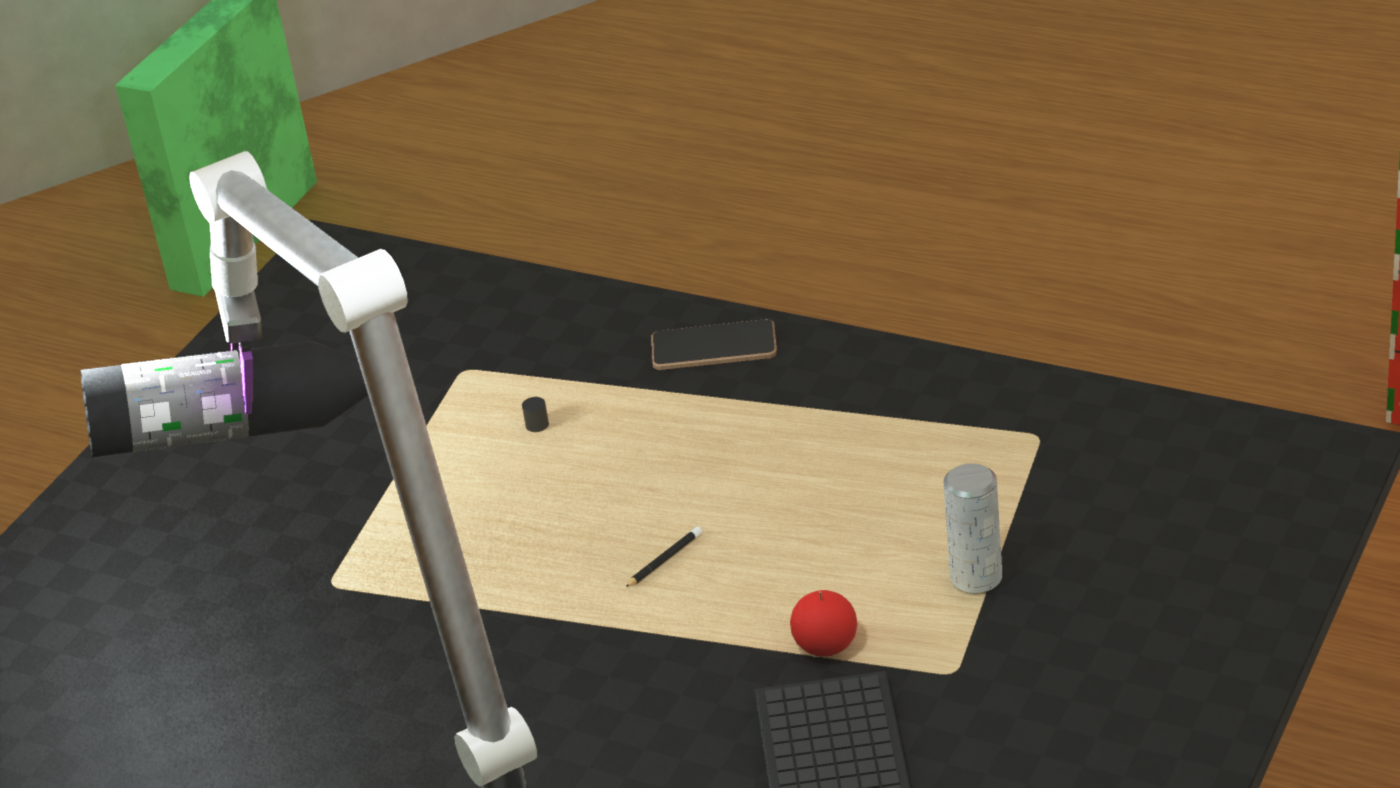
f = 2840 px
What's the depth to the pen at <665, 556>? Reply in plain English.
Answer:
About 2.97 m.
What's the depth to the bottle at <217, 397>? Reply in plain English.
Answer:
About 2.83 m.
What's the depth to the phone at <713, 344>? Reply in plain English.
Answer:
About 3.26 m.
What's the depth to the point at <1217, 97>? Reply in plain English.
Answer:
About 5.03 m.
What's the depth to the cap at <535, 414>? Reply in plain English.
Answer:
About 3.16 m.
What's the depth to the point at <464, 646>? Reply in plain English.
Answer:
About 2.49 m.
